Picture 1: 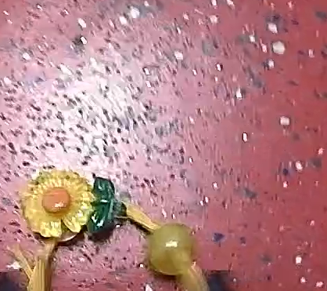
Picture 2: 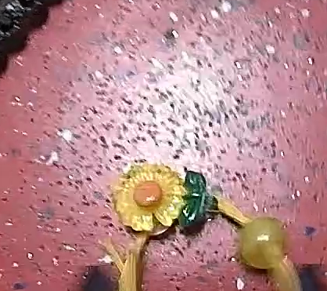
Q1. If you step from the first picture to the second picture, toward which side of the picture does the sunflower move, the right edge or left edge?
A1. right edge

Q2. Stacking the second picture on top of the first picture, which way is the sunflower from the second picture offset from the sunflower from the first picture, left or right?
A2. right

